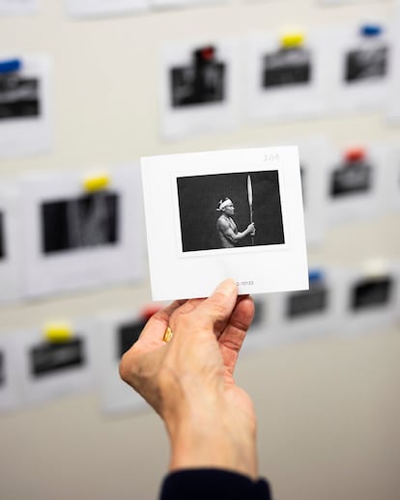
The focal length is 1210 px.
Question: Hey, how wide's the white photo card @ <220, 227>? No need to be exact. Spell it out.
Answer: one hundred three millimetres

